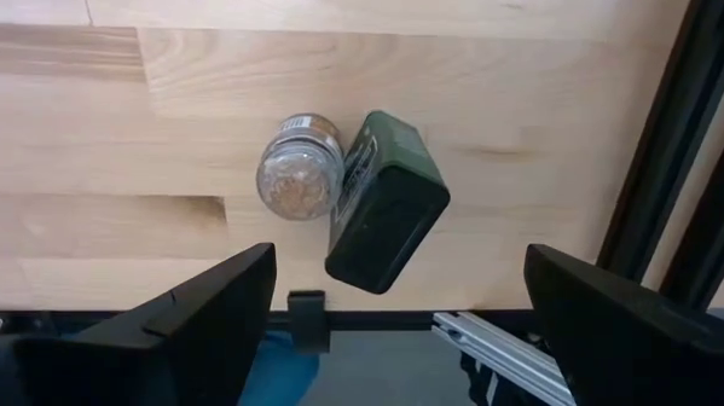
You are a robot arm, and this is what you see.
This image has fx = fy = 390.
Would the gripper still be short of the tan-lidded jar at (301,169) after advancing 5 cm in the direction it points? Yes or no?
yes
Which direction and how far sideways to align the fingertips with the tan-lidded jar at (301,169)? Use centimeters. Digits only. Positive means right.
-3.7
